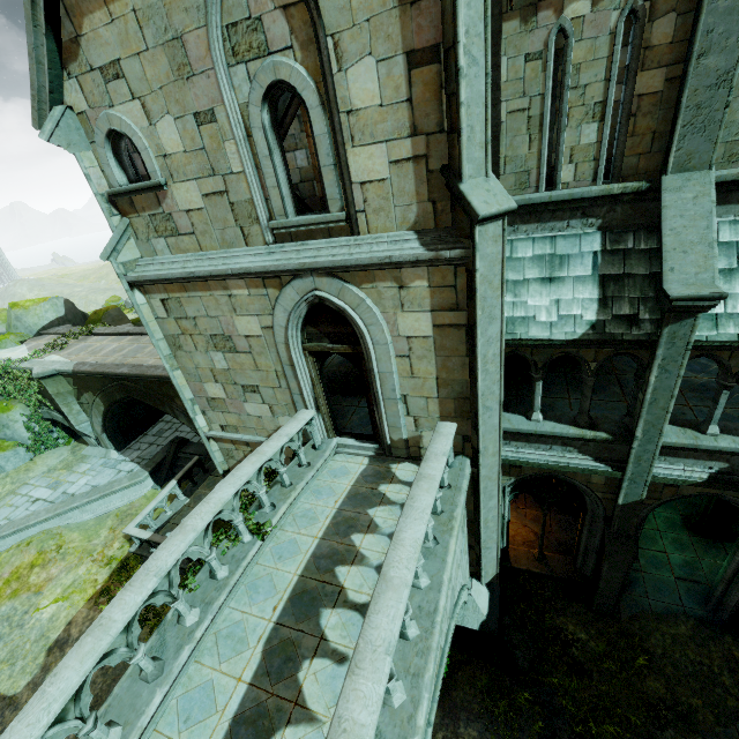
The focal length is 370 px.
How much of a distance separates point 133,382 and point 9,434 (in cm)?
951

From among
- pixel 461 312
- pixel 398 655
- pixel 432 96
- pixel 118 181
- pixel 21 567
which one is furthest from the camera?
pixel 21 567

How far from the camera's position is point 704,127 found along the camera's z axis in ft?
19.1

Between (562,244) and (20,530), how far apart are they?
72.0ft

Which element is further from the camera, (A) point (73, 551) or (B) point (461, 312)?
(A) point (73, 551)

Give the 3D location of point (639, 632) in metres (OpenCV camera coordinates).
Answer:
(7.16, 6.98, 9.81)

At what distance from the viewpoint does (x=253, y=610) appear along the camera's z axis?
5582 millimetres

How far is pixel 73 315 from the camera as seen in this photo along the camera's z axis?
75.8 feet

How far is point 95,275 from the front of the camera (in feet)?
254

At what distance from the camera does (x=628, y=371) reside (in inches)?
437

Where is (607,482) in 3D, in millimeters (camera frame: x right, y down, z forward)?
(5581, 2635, 8648)

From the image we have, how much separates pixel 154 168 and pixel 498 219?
623 cm

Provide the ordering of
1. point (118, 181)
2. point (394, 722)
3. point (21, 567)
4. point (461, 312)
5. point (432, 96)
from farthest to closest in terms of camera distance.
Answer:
point (21, 567) > point (118, 181) > point (461, 312) > point (432, 96) > point (394, 722)

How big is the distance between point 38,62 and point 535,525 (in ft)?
55.2

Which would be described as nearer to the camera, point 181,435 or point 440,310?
point 440,310

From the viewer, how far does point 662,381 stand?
6793mm

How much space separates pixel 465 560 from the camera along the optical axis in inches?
351

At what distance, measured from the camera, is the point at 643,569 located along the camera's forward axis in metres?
11.2

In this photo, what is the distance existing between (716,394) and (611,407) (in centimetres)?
291

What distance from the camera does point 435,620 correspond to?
4.80 meters

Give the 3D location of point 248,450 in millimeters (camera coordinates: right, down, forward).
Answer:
(-3386, 2284, 10367)

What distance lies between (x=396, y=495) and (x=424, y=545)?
1.64 meters

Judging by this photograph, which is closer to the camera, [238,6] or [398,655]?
[398,655]
